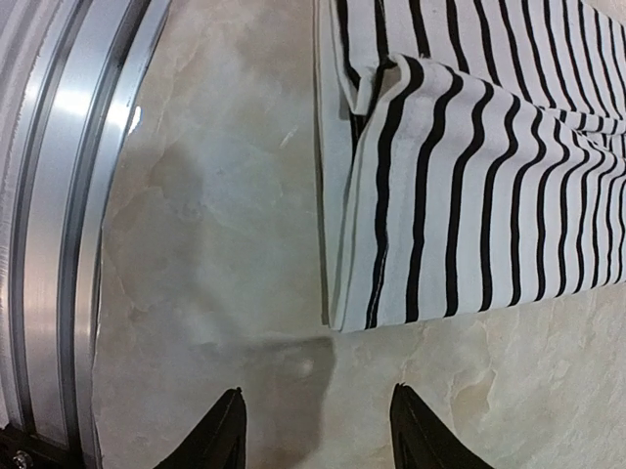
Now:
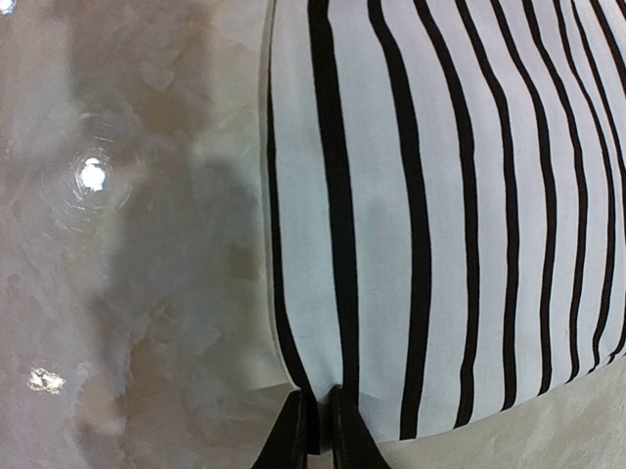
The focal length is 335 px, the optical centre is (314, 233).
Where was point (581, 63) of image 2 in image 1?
out of view
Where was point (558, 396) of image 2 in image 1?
out of view
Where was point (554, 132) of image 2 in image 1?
out of view
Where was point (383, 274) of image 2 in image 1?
out of view
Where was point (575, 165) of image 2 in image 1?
out of view
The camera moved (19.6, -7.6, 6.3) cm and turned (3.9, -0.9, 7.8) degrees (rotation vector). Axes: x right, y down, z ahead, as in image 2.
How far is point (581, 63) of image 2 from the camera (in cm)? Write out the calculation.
In image 1: out of view, so can't triangulate
Estimated depth ≈ 10.0 cm
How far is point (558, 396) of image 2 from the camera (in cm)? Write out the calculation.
In image 1: out of view, so can't triangulate
Estimated depth ≈ 11.6 cm
